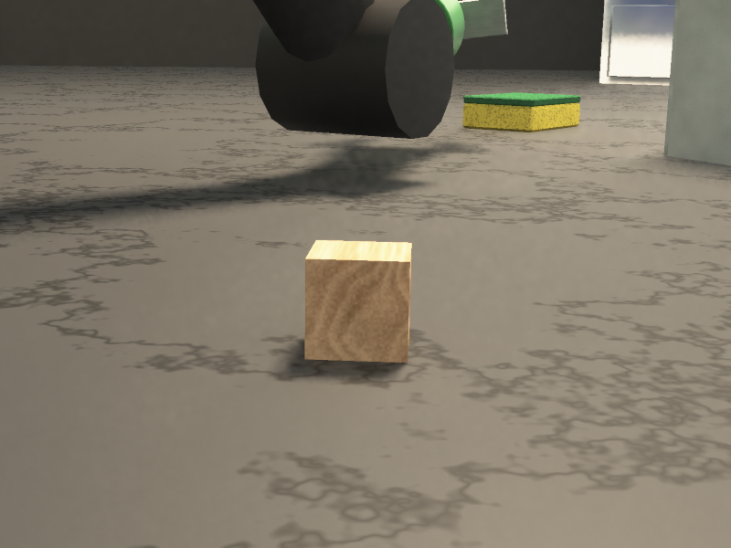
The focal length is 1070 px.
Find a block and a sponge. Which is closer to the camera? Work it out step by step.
Block: at (357, 300), depth ≈ 22.3 cm
Sponge: at (521, 111), depth ≈ 83.6 cm
Comparison: 22.3 < 83.6
Closer: block
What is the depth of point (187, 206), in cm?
43.1
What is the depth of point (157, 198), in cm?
45.2
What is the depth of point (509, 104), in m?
0.84
